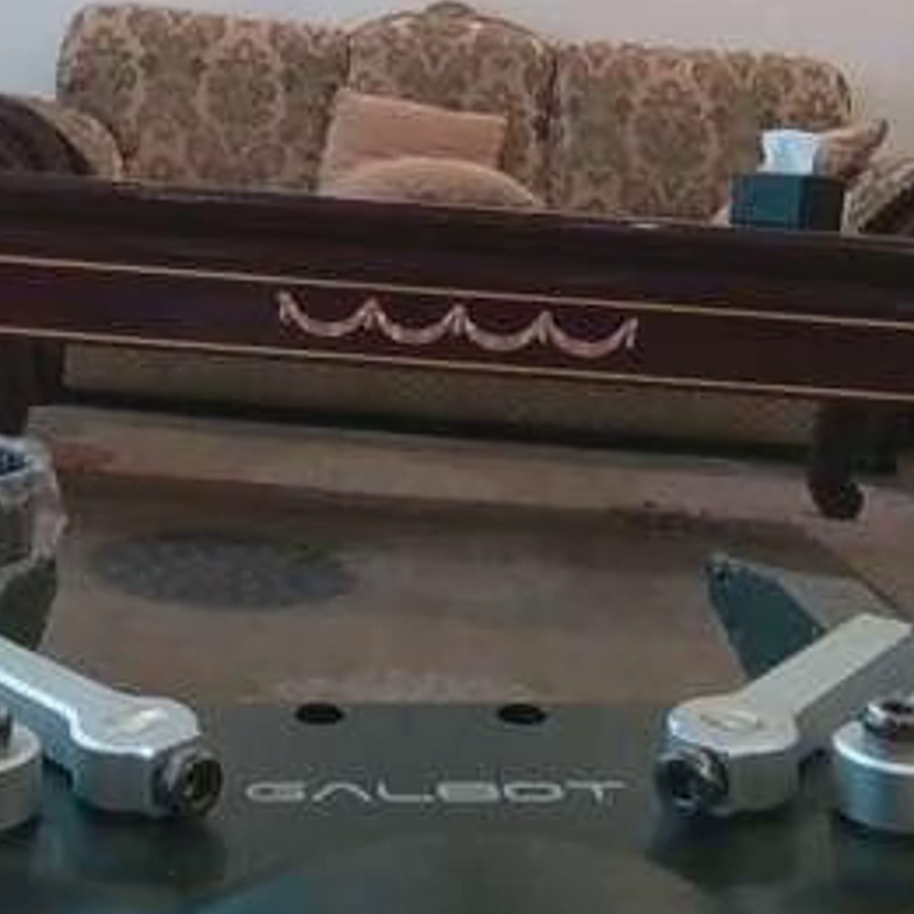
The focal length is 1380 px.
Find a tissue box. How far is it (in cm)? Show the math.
Position in the image: (768, 197)
Edge pixels: (732, 197), (841, 204)
Span in pixels = sqrt((841 - 732)^2 + (204 - 197)^2) = 109 px
Actual span ≈ 16.6 cm
Depth = focal length * actual span / span in pixels = 1380 * 16.6 / 109 = 210.2 cm
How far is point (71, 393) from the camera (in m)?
3.010
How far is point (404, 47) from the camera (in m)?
3.605
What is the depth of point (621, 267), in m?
1.733
